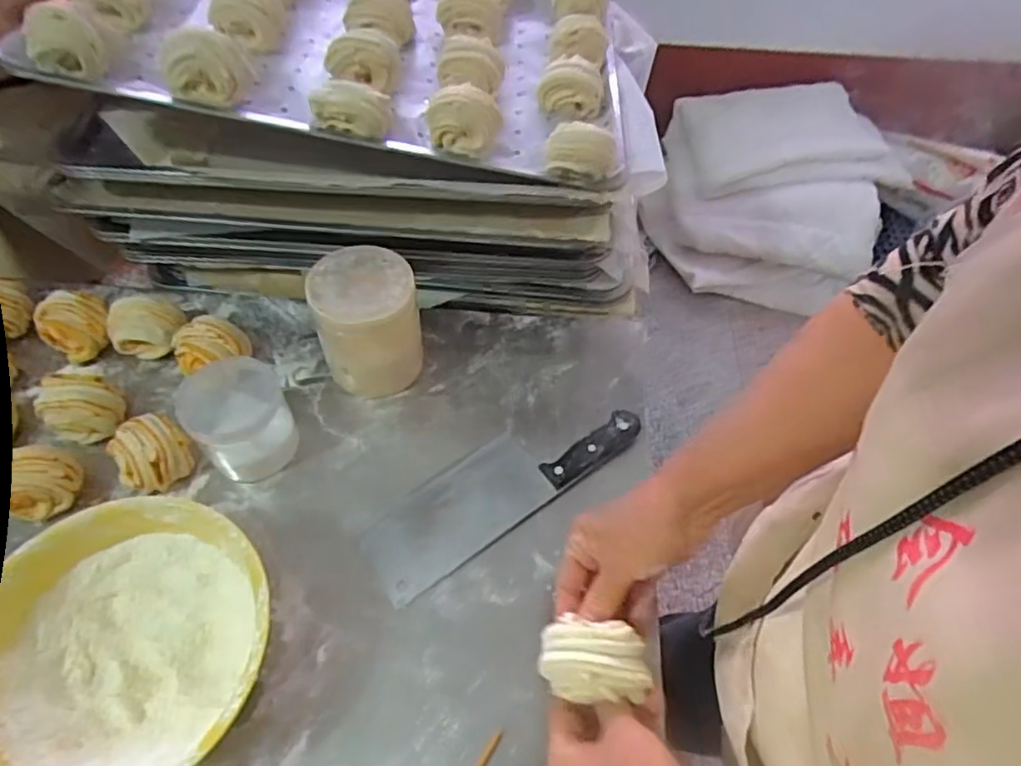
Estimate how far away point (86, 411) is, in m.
0.585
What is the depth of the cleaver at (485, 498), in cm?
59.6
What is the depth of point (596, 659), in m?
0.406
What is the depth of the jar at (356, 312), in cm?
63.1
